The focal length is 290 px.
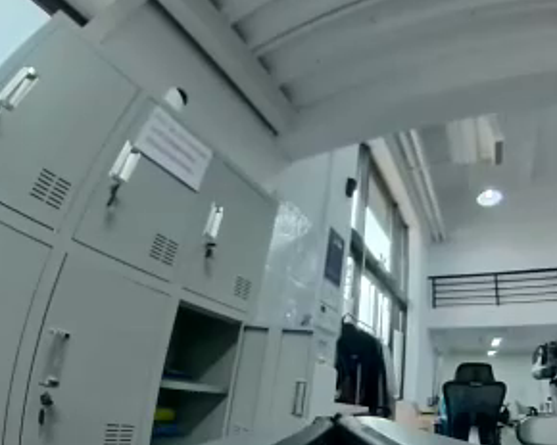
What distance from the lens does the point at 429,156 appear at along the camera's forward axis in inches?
185.99

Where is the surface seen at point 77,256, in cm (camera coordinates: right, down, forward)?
(-41.4, 5.5, 54.8)

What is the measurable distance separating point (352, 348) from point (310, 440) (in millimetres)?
2327

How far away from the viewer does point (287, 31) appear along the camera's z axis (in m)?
1.578

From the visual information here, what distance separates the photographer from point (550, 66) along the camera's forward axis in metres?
1.029

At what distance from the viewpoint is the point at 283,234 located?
4.058 ft

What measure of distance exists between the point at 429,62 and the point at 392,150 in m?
3.252

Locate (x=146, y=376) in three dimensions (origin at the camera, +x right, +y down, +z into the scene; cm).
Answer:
(-31.6, 34.5, 59.3)

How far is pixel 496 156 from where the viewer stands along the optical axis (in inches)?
163.14

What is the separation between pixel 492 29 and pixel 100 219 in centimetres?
190.7

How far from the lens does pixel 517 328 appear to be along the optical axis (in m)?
4.201

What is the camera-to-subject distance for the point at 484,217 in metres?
5.263

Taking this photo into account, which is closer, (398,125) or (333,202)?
(398,125)

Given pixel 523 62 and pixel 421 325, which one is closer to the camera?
pixel 523 62

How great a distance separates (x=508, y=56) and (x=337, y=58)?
0.957 metres

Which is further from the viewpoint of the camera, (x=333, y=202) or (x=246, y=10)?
(x=333, y=202)

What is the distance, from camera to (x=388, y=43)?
147.8 cm

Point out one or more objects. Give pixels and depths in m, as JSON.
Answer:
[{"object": "lockers", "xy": [66, 302], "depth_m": 0.507}]
